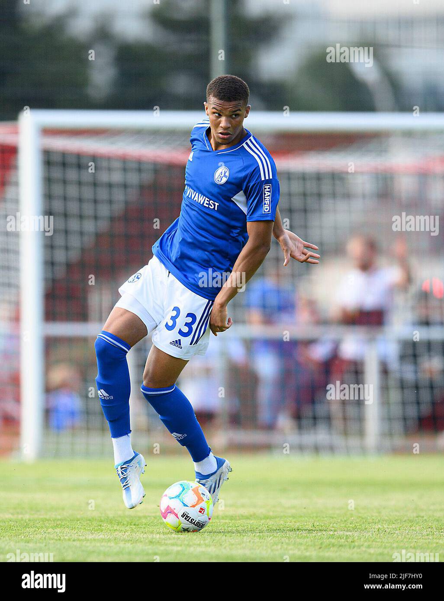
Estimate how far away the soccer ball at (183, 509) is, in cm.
486.7
